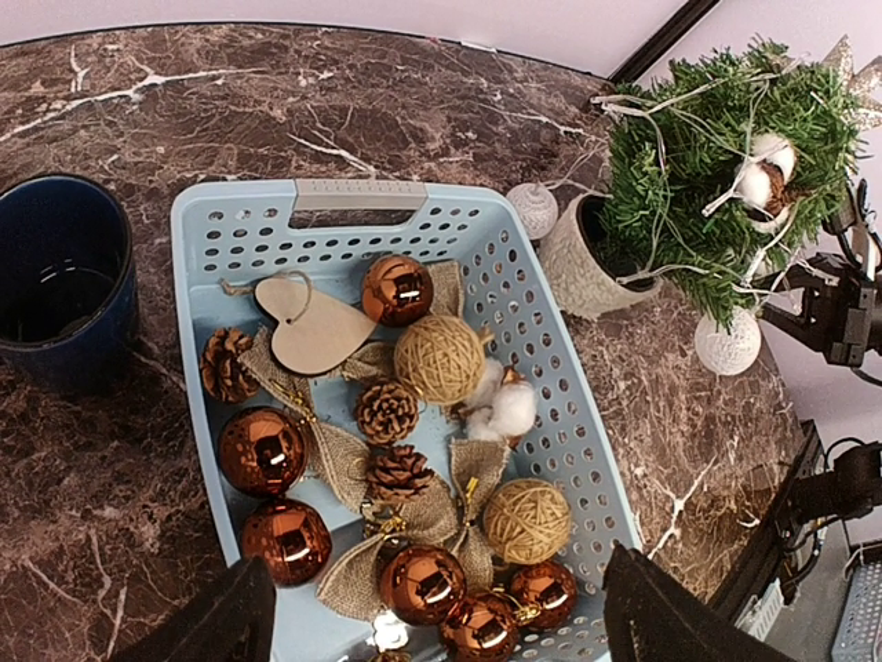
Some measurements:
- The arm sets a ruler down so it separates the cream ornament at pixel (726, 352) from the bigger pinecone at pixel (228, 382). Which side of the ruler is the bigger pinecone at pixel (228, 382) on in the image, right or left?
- left
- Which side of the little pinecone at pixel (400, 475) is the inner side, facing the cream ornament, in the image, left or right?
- right
